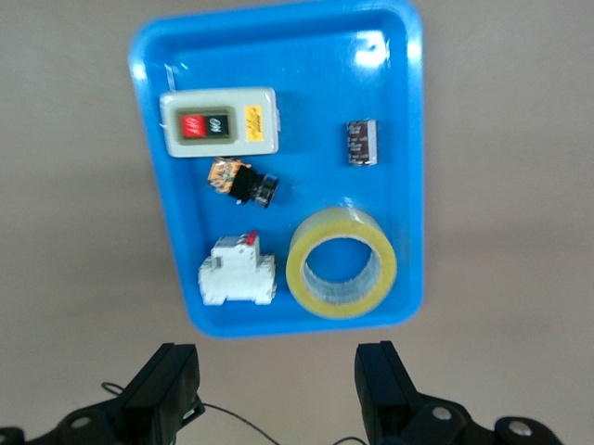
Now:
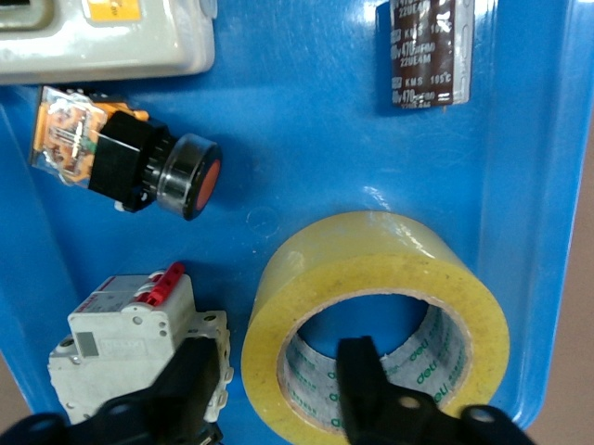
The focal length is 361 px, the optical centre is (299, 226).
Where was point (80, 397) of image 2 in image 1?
[211, 288]
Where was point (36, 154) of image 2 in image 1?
[208, 181]
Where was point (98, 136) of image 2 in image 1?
[235, 175]
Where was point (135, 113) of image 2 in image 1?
[246, 165]
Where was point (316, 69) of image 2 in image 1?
[318, 147]
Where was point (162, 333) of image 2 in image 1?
[251, 258]
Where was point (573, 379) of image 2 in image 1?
[446, 295]
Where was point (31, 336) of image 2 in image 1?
[190, 260]
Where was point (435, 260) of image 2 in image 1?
[363, 223]
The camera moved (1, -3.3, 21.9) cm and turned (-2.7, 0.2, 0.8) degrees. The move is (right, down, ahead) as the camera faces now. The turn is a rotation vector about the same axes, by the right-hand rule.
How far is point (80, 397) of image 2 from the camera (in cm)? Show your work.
Match in image 1: (211, 288)
Lens distortion: small
Without the rotation = (211, 288) rotated by (2.7, -0.2, -0.8) degrees = (211, 272)
Shift in x = 211 - 80 = 131 px
Pixels from centre = 211 - 299 = -88 px
Depth = (focal length * move right - pixels from centre * move ahead) / shift = (361 * 1 - (-88) * 21.9) / 131 = (361 - (-1927.2)) / 131 = 2288.2 / 131 = 17.5 cm
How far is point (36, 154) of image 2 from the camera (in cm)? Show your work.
Match in image 1: (208, 181)
Lens distortion: small
Without the rotation = (208, 181) rotated by (2.7, -0.2, -0.8) degrees = (205, 165)
Shift in x = 205 - 36 = 169 px
Pixels from centre = 205 - 299 = -94 px
Depth = (focal length * move right - pixels from centre * move ahead) / shift = (361 * 1 - (-94) * 21.9) / 169 = (361 - (-2058.6)) / 169 = 2419.6 / 169 = 14.3 cm
